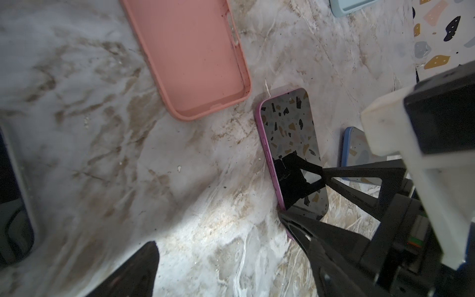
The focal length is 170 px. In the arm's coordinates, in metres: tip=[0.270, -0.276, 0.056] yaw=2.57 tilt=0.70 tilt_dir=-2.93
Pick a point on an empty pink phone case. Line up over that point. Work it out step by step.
Empty pink phone case: pixel (190, 56)
Where the gripper would land: (202, 224)
Error right in the picture ≈ -0.012 m
Error up in the picture ≈ 0.122 m
Picture right, in the arm's axes = (cos(yaw), sin(yaw)) = (cos(2.57), sin(2.57)) = (-0.841, 0.541)
Picture up, in the arm's axes = (-sin(yaw), cos(yaw)) = (-0.541, -0.841)
Move = error right * picture right + error up * picture up = -0.012 * (-0.841, 0.541) + 0.122 * (-0.541, -0.841) = (-0.056, -0.109) m
Target = tip + move = (0.270, -0.276) + (-0.056, -0.109) = (0.214, -0.385) m
Distance to move = sqrt((-0.056)^2 + (-0.109)^2) = 0.123 m
Already lined up (within 0.02 m)? 0.123 >= 0.02, so no
